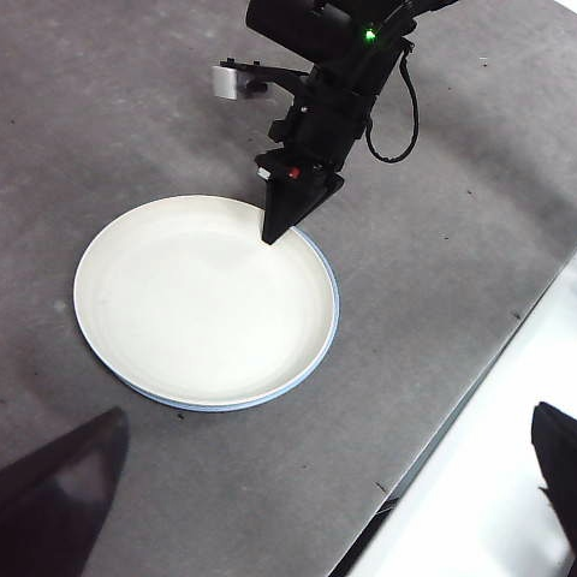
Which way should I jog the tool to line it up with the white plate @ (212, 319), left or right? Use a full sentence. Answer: With the gripper as reference, the white plate @ (212, 319) sits to the left.
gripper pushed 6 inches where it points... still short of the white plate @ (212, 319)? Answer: yes
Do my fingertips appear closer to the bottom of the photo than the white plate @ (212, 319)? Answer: Yes.
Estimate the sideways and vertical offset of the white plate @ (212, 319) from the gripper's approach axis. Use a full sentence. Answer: To center the white plate @ (212, 319) on the tool axis, the gripper moves 4.0 inches left and 4.4 inches down.
